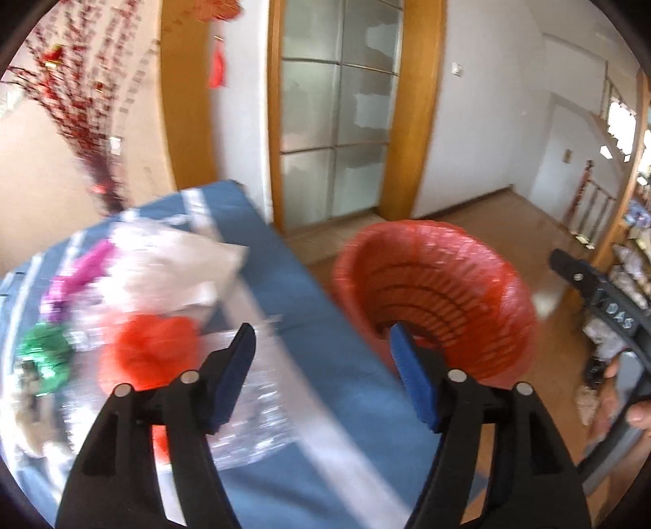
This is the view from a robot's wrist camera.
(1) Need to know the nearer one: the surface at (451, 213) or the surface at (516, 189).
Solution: The surface at (451, 213).
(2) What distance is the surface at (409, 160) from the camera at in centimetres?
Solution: 143 centimeters.
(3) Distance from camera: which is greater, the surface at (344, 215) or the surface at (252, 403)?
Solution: The surface at (344, 215).
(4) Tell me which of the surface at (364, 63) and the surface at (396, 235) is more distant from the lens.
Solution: The surface at (364, 63).
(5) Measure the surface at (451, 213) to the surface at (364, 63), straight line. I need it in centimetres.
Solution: 151 centimeters.
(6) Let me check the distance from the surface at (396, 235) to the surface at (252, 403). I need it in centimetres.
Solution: 31 centimeters.
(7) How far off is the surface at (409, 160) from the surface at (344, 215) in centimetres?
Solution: 60 centimeters.
